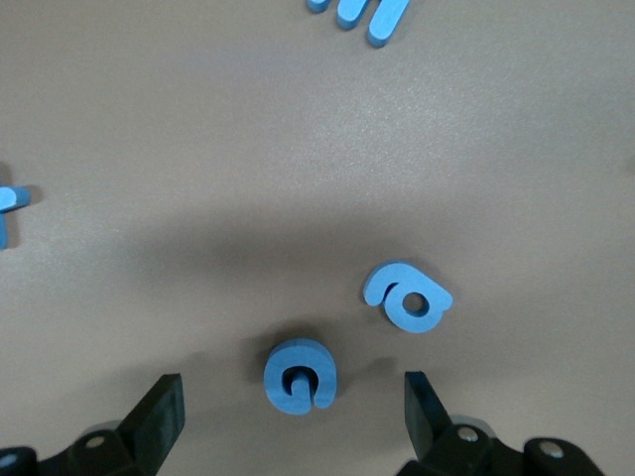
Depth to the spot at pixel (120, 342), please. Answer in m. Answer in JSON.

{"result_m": 0.170}

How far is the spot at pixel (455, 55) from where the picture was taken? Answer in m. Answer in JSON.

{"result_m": 0.148}

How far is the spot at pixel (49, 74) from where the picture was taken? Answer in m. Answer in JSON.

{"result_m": 0.156}

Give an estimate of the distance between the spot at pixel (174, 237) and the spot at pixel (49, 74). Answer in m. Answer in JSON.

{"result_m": 0.083}

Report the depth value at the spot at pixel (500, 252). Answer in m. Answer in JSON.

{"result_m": 0.157}

